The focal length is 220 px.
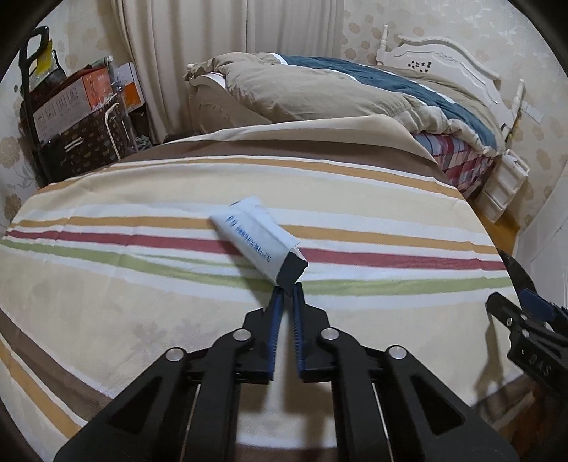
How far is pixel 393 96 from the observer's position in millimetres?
303

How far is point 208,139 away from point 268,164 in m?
0.095

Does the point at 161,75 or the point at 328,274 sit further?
the point at 161,75

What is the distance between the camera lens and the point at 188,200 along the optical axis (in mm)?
175

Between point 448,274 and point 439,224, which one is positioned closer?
point 448,274

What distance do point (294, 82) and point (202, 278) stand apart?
1.319 ft

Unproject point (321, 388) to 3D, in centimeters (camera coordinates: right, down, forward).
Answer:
(1.9, 7.8, 9.3)

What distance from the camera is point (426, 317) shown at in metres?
0.117

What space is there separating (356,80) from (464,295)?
543 millimetres

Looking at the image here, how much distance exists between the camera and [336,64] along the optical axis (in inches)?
42.62

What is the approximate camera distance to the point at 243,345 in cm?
7.4

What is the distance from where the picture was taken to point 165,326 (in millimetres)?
108

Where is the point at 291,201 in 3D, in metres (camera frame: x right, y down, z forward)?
(0.005, -0.031, 0.178)

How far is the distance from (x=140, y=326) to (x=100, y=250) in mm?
87

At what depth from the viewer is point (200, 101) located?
104.7 centimetres

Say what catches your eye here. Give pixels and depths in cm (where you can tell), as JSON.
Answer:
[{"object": "dark crate", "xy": [94, 142]}, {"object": "striped cloth", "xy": [141, 302], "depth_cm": 11.5}]

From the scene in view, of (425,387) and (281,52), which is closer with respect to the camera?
(425,387)

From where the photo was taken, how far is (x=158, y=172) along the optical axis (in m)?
0.201
